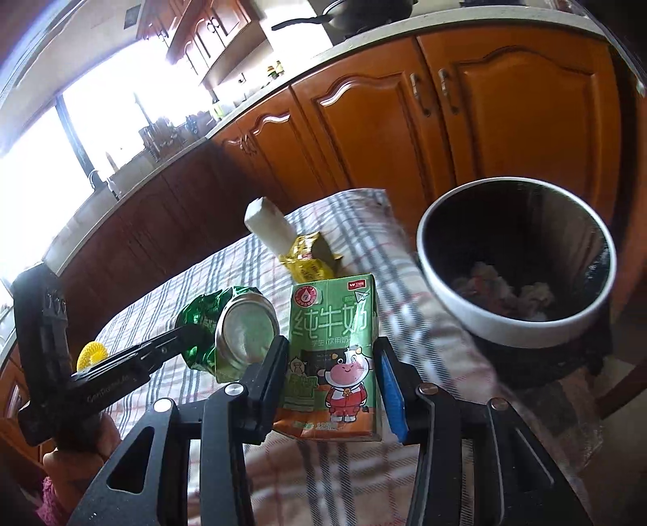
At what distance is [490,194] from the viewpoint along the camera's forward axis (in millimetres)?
240

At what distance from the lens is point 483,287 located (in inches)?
8.05

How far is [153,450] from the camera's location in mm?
43

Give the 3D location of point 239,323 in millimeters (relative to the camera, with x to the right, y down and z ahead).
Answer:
(-58, 30, 154)

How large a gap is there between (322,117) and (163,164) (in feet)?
3.451

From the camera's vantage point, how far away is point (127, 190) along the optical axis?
127.1 centimetres

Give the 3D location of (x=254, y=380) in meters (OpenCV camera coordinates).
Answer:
(-0.028, 0.039, 0.085)

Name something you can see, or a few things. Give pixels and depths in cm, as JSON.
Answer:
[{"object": "green milk carton", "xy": [335, 347], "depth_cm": 11.4}, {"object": "can", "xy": [230, 328], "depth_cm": 14.7}, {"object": "round white-rimmed trash bin", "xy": [517, 263], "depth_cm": 26.8}]

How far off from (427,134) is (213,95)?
7.031 ft

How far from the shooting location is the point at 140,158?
1.284m

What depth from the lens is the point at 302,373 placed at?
109 millimetres

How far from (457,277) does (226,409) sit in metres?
0.267

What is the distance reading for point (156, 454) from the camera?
0.042 meters

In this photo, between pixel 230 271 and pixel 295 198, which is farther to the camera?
pixel 295 198

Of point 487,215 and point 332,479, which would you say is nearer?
point 332,479

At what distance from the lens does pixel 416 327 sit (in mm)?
172

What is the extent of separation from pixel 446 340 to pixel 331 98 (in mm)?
730

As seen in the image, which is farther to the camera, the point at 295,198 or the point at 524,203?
the point at 295,198
